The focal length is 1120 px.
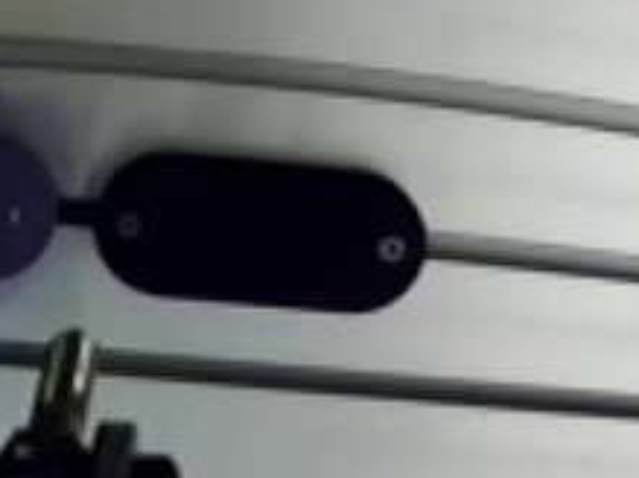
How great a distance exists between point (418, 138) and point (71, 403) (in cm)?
19.5

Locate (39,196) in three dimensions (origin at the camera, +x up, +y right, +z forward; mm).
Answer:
(14, -86, 339)

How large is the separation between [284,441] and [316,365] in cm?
2.8

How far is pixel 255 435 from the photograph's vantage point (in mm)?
375

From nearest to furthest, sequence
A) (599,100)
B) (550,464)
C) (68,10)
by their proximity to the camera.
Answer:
(68,10) → (599,100) → (550,464)

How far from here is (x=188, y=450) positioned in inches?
14.75

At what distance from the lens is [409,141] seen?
355 mm

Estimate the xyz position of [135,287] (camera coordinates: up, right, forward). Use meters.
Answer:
(-0.015, -0.057, 0.346)

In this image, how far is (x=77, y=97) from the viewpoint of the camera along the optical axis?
1.127ft

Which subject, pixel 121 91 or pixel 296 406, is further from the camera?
pixel 296 406

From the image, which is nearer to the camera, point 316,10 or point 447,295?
point 316,10

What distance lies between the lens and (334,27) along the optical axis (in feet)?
1.129

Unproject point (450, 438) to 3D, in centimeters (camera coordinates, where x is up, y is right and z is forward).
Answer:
(-6.9, 4.6, 38.2)

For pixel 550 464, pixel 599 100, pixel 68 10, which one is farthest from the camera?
pixel 550 464

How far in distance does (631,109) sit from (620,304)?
0.219 feet

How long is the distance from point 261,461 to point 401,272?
0.084 m

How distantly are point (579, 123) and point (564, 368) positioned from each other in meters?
0.084

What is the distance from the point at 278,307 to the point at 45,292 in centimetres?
7.7

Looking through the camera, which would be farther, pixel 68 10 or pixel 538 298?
pixel 538 298

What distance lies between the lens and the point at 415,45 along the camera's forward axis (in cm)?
34.8

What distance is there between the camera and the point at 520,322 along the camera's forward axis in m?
0.374

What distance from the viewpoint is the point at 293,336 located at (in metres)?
0.368

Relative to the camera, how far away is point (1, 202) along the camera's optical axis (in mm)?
336
